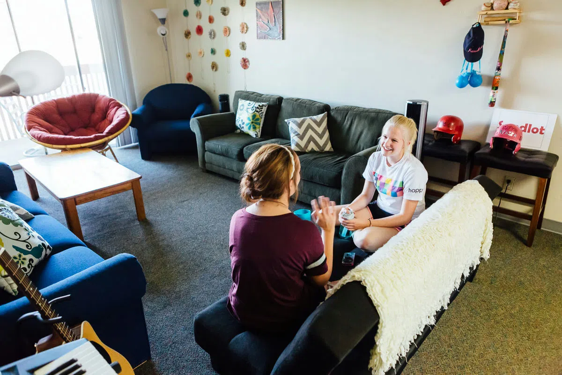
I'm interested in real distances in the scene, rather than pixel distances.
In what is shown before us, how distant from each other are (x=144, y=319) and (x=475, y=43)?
110 inches

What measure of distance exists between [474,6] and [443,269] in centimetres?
228

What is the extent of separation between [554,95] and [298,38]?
2350 millimetres

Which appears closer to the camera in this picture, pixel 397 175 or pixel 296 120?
pixel 397 175

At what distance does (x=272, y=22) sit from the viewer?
13.3 ft

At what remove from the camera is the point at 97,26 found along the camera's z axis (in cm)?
465

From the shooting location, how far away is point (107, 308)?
1481 mm

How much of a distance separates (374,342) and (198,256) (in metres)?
1.70

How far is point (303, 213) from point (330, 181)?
99 centimetres

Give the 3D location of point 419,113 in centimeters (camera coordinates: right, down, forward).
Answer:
(103, -55, 277)

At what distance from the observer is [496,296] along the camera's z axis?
2.21 m

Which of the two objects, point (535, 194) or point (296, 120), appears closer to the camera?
point (535, 194)

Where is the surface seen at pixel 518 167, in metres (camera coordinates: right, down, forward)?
(1.61, -0.14, 2.54)

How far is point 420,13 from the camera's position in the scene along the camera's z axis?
10.0 feet

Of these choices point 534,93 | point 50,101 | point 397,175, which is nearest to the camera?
point 397,175

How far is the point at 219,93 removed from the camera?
16.5 ft

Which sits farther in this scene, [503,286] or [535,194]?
[535,194]

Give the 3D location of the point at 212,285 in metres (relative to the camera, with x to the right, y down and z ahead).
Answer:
(-0.42, 0.61, 2.33)

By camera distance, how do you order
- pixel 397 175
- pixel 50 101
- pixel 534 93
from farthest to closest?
1. pixel 50 101
2. pixel 534 93
3. pixel 397 175

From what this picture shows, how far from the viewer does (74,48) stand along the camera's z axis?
4.71m

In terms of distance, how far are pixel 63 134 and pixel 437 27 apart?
155 inches

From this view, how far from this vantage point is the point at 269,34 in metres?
4.15

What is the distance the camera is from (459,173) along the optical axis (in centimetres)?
287
